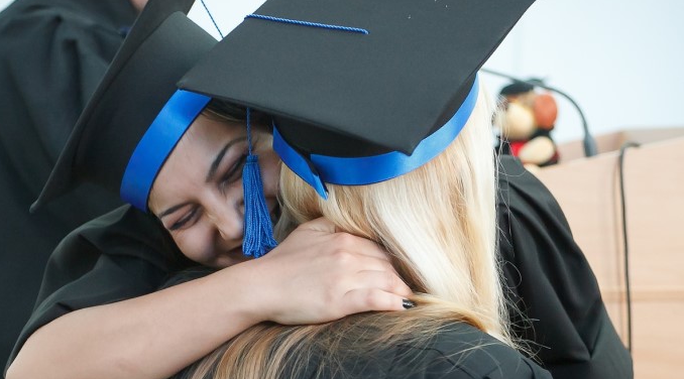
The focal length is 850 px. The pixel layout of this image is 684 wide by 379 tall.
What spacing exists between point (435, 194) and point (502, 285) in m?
0.21

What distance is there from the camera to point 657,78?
536 cm

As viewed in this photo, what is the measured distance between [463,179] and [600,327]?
36cm

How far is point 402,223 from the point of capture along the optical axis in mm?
962

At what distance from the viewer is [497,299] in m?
1.02

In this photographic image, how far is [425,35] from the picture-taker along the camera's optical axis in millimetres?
969

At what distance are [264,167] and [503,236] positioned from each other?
32 centimetres

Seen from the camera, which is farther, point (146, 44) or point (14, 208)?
point (14, 208)

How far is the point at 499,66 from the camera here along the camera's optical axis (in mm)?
5405

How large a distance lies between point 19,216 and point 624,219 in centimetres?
110

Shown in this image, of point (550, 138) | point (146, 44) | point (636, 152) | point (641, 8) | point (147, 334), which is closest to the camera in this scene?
point (147, 334)

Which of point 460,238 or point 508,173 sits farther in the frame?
point 508,173

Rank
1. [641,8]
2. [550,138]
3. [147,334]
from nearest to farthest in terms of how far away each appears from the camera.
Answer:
[147,334] → [550,138] → [641,8]

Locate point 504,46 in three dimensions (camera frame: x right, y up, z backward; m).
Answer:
(1.00, 0.88, -5.34)

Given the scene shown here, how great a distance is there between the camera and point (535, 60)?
5.35m

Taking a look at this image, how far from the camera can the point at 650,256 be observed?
146 centimetres

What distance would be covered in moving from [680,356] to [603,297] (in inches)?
6.5

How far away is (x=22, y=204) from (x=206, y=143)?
0.72 metres

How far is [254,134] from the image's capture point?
3.54 ft

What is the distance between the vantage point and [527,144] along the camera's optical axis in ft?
5.70

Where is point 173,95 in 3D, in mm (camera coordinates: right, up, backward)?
(-215, 120, -1071)

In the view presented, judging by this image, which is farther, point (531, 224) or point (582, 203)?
point (582, 203)

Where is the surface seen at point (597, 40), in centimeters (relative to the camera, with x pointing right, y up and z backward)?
(156, 91, -535)
